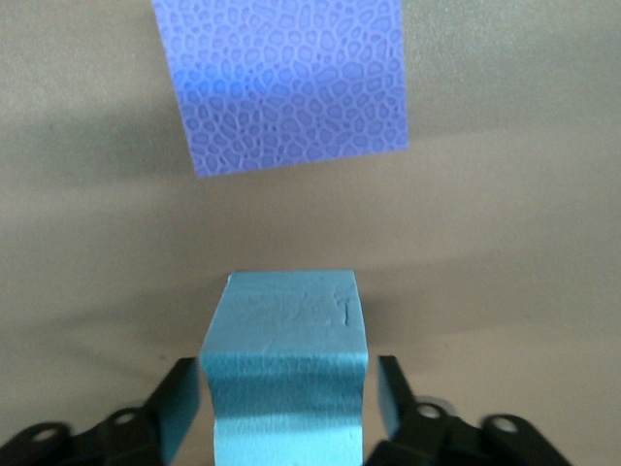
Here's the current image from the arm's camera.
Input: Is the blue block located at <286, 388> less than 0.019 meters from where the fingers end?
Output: No
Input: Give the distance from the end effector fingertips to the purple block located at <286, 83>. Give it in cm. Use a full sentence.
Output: The purple block located at <286, 83> is located 11.9 centimeters from the end effector's fingertips.
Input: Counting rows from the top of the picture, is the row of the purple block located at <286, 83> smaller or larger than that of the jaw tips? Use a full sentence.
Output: The row number is smaller for the purple block located at <286, 83>.
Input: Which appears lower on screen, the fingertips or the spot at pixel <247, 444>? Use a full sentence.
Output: In the photo, the spot at pixel <247, 444> appears lower than the fingertips.
